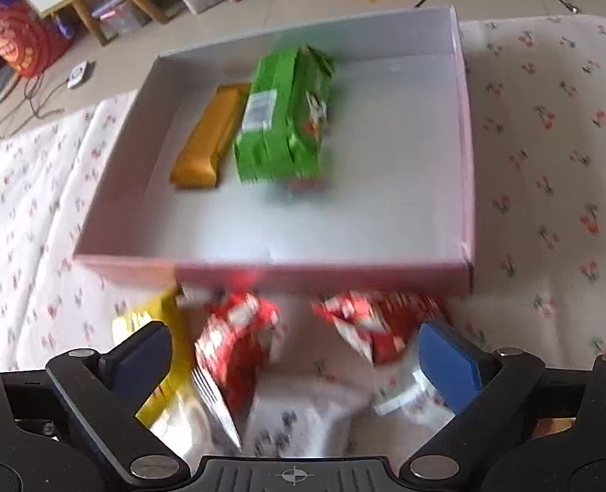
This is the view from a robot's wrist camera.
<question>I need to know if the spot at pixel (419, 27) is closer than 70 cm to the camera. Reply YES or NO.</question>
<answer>YES</answer>
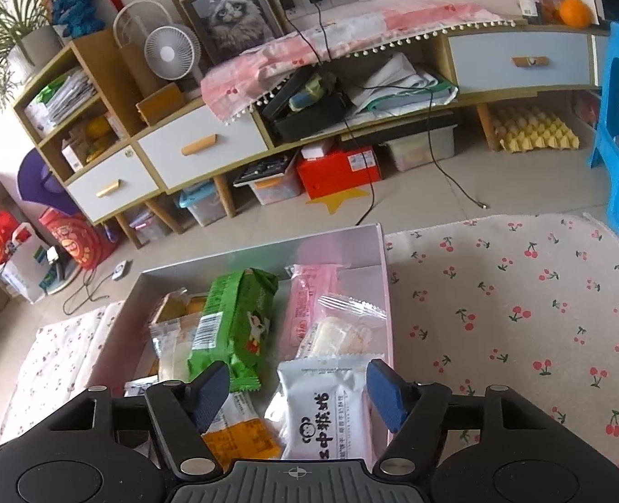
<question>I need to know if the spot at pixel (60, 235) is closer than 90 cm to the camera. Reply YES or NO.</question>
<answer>NO</answer>
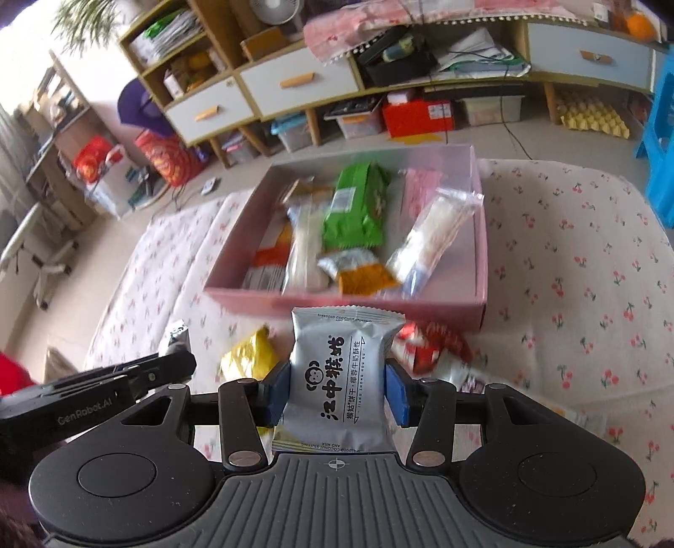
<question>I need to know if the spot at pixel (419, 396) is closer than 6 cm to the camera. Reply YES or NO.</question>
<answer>NO</answer>
